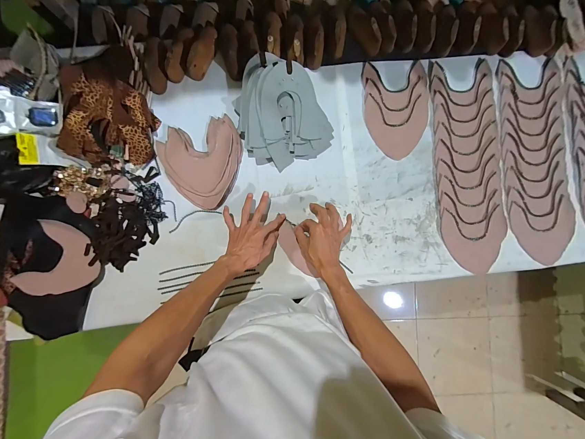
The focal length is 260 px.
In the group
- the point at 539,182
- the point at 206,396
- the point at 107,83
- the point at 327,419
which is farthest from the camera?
the point at 539,182

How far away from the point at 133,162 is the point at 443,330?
1.648m

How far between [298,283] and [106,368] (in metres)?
0.407

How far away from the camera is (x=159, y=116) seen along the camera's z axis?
2.131ft

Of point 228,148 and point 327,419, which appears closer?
point 327,419

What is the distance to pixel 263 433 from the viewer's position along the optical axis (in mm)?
220

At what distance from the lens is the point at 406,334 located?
1.396m

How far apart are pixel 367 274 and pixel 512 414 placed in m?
1.530

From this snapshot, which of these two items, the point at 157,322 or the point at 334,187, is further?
the point at 334,187

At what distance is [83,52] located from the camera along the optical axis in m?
0.650

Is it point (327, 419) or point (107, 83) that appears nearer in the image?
point (327, 419)

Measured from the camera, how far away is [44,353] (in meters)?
0.774

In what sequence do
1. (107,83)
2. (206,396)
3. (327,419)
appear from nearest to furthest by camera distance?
1. (327,419)
2. (206,396)
3. (107,83)

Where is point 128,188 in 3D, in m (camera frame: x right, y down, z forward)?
(-0.403, -0.076, 0.635)

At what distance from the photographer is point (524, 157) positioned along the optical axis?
0.672 metres

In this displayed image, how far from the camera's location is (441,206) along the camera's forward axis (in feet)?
2.162

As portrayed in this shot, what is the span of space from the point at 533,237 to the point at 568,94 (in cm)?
39.6

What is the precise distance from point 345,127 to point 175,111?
0.434m

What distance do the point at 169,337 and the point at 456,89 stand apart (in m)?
0.859

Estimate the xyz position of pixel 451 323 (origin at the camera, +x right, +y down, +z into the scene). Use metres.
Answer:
(0.885, 0.582, 1.442)

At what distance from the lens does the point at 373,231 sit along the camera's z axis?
654 mm

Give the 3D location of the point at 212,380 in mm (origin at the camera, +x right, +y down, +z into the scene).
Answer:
(-96, 195, 312)

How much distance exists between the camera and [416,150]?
67.7 cm
